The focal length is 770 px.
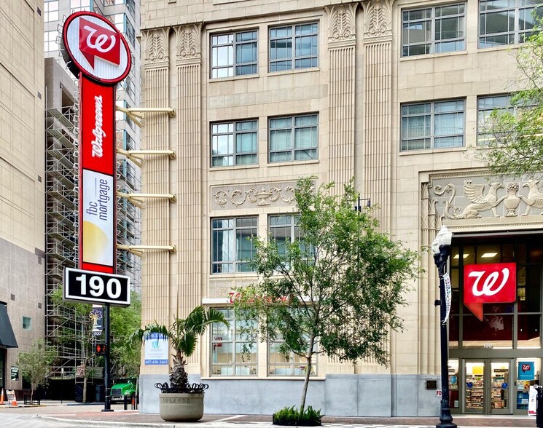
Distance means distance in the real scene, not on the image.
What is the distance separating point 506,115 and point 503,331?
15114 mm

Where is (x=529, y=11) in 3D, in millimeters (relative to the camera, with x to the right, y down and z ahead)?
(10269, -8078, 30625)

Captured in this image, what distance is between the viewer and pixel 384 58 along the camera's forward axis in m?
31.5

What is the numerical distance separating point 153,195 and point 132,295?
40.7 m

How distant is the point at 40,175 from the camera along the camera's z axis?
71.5 metres

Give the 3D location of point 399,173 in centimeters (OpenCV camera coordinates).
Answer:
(516, -164, 3111)

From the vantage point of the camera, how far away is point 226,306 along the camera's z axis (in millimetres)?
32469

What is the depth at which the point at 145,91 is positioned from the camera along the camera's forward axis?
34.3 meters

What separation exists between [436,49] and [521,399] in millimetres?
14776

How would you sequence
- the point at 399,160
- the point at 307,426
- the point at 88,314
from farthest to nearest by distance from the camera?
the point at 88,314 > the point at 399,160 > the point at 307,426

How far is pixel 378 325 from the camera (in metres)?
24.8

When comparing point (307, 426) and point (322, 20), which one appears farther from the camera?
point (322, 20)

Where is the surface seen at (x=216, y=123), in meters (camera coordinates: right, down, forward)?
(-2.40, -3.99, 33.81)

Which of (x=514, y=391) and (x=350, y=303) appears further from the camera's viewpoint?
(x=514, y=391)

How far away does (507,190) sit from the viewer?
98.3 feet

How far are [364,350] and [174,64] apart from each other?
53.3 feet

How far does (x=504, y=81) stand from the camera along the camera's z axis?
30234 mm

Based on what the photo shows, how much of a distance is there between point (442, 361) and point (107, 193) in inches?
751

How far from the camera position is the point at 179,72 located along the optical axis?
3391 centimetres

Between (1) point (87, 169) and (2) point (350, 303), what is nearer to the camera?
(2) point (350, 303)

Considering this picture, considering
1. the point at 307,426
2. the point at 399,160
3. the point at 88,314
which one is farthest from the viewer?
the point at 88,314

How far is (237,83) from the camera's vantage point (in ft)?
110

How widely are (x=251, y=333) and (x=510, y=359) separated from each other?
1134 centimetres
